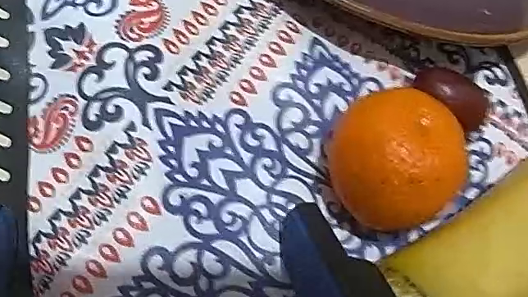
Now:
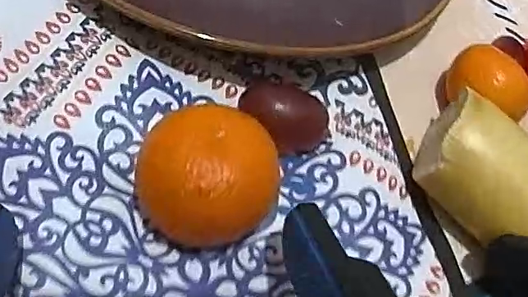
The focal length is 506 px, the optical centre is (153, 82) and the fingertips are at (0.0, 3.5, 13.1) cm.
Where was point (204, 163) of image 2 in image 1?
[411, 146]
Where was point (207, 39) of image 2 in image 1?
[380, 20]
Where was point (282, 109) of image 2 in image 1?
[449, 95]
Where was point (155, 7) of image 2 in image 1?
out of view
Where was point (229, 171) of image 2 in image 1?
[432, 155]
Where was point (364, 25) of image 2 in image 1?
[507, 16]
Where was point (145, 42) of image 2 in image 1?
[311, 19]
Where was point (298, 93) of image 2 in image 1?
[462, 80]
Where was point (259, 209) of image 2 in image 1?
[448, 195]
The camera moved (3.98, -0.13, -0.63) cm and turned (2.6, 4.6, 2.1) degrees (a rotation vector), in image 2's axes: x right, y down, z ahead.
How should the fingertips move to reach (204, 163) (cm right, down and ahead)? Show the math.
Match in image 1: (411, 146)
Lens distortion: too large to triangulate
Depth ≈ 11.7 cm
Right of the camera = (x - centre x) × depth / focal length = (204 - 153) × 11.7 / 506 = 1.2 cm
Down from the camera = (y - centre y) × depth / focal length = (163 - 82) × 11.7 / 506 = 1.9 cm
From the fingertips = (right, down, depth) - fingertips = (1.2, 1.9, 11.7) - (0.0, 3.5, 13.1) = (1.2, -1.6, -1.4) cm
Between the fingers? no
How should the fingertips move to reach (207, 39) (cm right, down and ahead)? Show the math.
Match in image 1: (380, 20)
Lens distortion: too large to triangulate
Depth ≈ 14.6 cm
Right of the camera = (x - centre x) × depth / focal length = (207 - 153) × 14.6 / 506 = 1.6 cm
Down from the camera = (y - centre y) × depth / focal length = (39 - 82) × 14.6 / 506 = -1.2 cm
From the fingertips = (right, down, depth) - fingertips = (1.6, -1.2, 14.6) - (0.0, 3.5, 13.1) = (1.6, -4.7, 1.5) cm
Between the fingers? no
